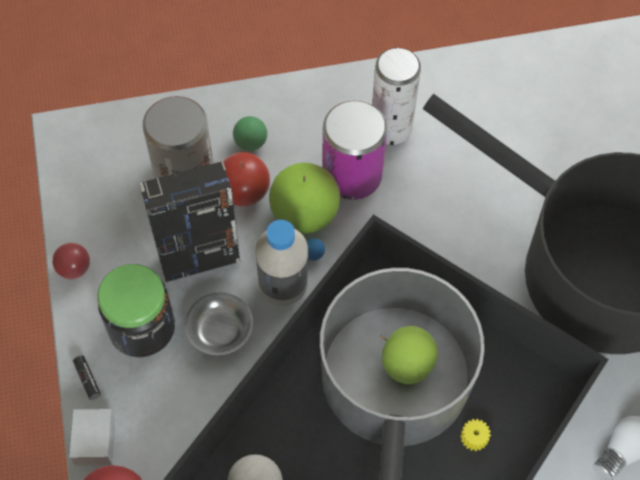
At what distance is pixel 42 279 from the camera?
82.99 inches

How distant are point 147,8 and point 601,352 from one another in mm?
1497

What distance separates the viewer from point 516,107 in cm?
140.5

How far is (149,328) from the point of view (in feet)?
3.865

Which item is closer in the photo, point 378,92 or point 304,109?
point 378,92

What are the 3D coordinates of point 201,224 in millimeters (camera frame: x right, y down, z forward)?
(-128, -17, 1194)

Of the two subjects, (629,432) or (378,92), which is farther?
(378,92)

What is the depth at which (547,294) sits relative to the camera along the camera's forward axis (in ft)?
4.011

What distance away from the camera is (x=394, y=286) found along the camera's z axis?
3.998 ft

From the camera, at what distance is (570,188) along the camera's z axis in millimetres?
1275

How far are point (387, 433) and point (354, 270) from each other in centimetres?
24.6

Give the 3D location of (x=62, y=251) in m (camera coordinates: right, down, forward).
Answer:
(-0.292, 0.013, 1.256)

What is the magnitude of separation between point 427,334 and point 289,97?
1.272 ft

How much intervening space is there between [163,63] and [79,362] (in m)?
1.235

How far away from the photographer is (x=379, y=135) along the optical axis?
1252 millimetres

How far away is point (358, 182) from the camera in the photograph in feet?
4.261

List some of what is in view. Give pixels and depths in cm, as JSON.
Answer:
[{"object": "block", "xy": [92, 437], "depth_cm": 116.7}, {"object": "bulb", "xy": [620, 448], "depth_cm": 115.9}]

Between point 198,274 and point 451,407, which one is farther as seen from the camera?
point 198,274
